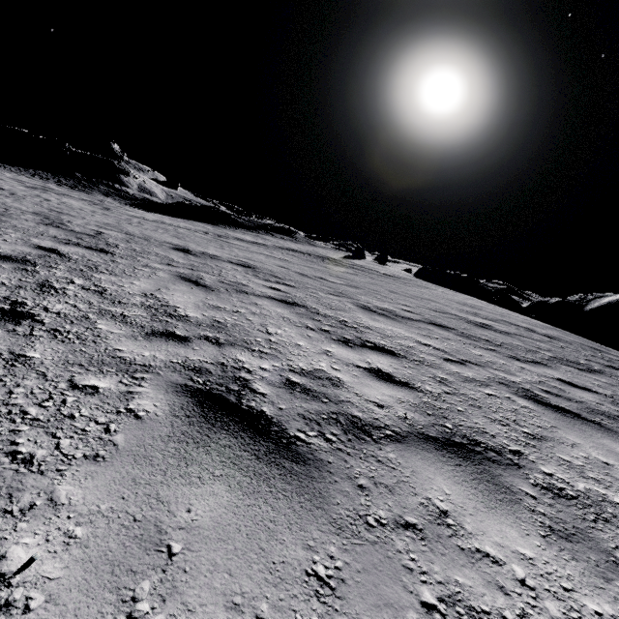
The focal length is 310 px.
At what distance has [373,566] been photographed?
1308mm

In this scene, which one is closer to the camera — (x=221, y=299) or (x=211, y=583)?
(x=211, y=583)

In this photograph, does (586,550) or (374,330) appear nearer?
(586,550)

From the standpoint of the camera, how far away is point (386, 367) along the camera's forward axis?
3.81 meters

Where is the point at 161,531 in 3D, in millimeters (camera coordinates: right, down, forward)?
(-587, 878, 1225)

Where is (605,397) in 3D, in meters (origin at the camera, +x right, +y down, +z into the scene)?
(4.77, 1.43, 4.98)

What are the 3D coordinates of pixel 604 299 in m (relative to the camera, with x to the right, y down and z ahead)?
(22.99, -0.79, 24.16)

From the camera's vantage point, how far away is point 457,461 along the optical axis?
2.22 m

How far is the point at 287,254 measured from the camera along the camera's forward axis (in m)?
19.0

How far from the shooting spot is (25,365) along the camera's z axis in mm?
2033

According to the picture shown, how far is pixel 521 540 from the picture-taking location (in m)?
1.66

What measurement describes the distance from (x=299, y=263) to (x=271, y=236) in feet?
66.9

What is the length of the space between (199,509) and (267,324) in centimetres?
299

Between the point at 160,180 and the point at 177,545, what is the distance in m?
83.3

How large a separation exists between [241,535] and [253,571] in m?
0.15

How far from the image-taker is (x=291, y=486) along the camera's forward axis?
1.62 meters

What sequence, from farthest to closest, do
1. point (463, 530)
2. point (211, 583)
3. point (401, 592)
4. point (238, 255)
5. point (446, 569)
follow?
point (238, 255) → point (463, 530) → point (446, 569) → point (401, 592) → point (211, 583)

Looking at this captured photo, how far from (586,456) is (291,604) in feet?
10.2

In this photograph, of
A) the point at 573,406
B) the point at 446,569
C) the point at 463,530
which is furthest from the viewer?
the point at 573,406

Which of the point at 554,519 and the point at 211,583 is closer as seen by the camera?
the point at 211,583

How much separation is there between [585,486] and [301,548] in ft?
7.75

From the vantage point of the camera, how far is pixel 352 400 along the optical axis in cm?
271

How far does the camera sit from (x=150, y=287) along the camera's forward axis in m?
4.56
